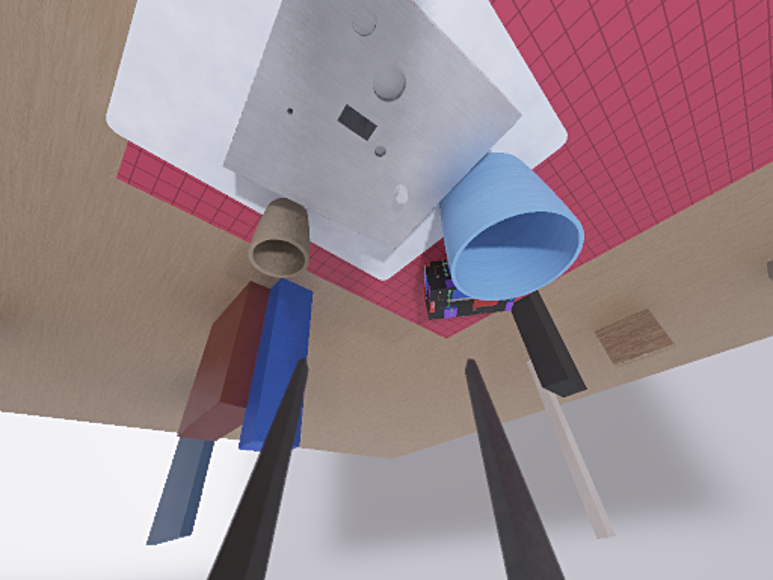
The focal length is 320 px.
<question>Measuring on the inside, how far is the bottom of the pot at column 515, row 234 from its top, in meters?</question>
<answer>0.117</answer>
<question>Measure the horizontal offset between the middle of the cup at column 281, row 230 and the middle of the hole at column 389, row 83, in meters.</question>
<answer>0.206</answer>
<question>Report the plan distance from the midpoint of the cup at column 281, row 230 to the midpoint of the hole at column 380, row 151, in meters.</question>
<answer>0.159</answer>
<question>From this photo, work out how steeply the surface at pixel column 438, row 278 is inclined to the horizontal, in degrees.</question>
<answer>90</answer>
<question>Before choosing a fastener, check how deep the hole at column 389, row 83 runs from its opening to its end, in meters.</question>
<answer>0.008</answer>
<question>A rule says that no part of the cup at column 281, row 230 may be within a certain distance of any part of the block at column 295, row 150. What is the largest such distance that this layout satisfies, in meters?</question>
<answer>0.026</answer>
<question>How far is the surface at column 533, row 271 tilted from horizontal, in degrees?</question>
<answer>87</answer>
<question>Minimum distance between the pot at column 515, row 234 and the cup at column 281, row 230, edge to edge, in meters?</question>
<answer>0.158</answer>
